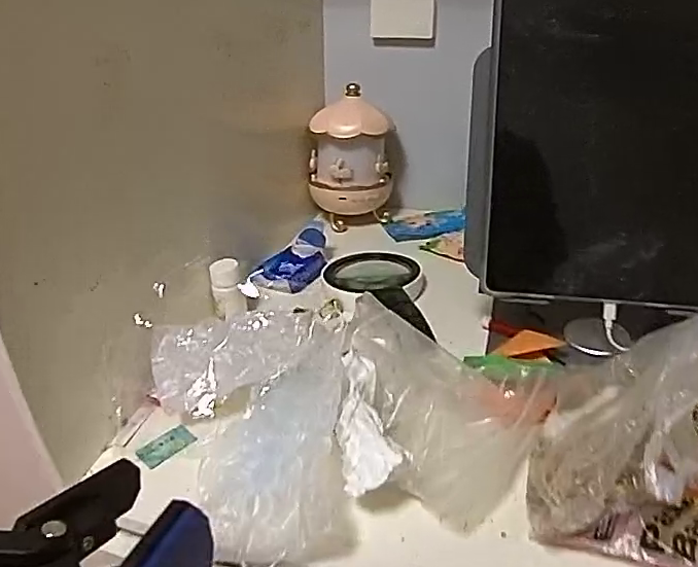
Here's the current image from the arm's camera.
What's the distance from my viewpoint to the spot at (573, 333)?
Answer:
56.6 cm.
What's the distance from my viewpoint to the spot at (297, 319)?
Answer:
49.1 cm.
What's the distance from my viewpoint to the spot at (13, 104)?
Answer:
35.7 cm.
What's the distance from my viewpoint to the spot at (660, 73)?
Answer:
45.6 cm.
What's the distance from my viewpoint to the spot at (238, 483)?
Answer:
42.4 cm.
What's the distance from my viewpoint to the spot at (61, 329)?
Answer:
43.1 cm.
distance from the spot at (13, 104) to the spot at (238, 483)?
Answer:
29.8 cm.
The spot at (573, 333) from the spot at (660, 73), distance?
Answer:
25.5 cm.
